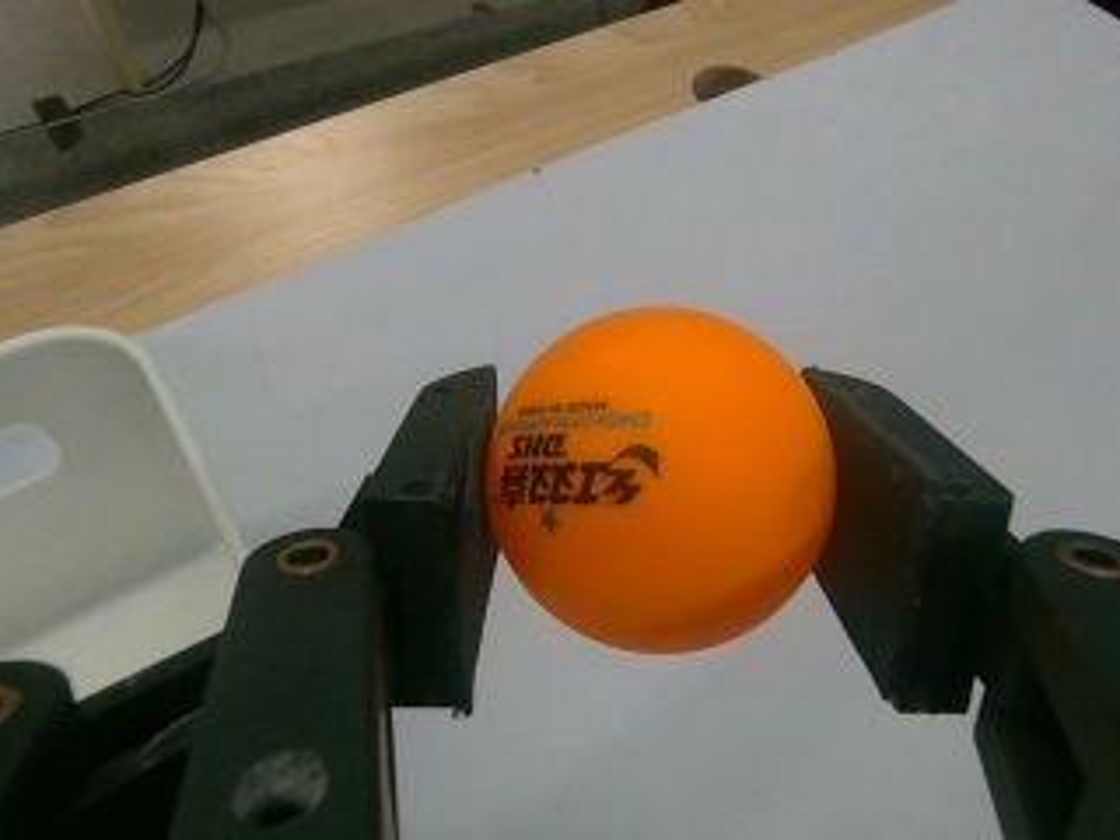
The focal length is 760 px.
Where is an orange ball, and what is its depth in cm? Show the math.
Pixel: (659, 446)
Opposite edges: (488, 479), (834, 479)
Apparent span = 834 − 488 = 346 px
True span ≈ 4.1 cm
Depth = focal length × true span / apparent span = 760 × 4.1 / 346 = 9.0 cm
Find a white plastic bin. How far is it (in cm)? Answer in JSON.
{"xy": [36, 544], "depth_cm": 20.1}
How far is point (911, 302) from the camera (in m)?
0.33
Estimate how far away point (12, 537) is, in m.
0.20
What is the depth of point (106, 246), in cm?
32.9
